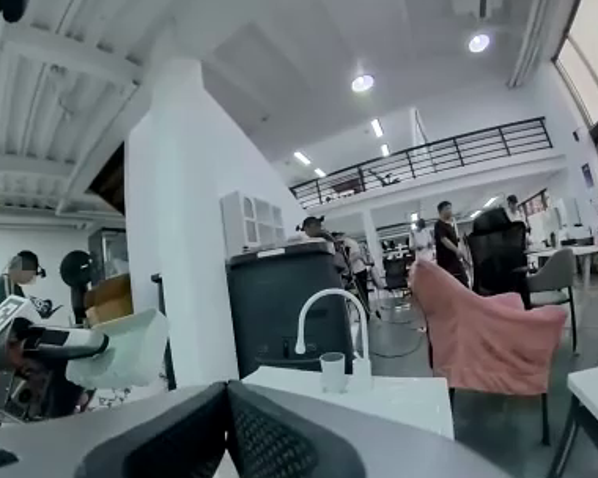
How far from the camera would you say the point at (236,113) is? Maybe 5.47m.
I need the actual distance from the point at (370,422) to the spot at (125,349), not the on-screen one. My estimate is 0.22m.
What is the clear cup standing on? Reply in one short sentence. The clear cup is on a white tabletop, next to a white curved faucet-like object.
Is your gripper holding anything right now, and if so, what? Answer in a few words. No, nothing.
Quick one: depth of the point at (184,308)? The point at (184,308) sits about 0.87m away.
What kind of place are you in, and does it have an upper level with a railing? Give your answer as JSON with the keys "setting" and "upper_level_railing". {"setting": "large indoor workspace", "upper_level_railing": true}
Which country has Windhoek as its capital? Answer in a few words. Namibia
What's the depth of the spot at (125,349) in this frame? Somewhere near 0.17m.
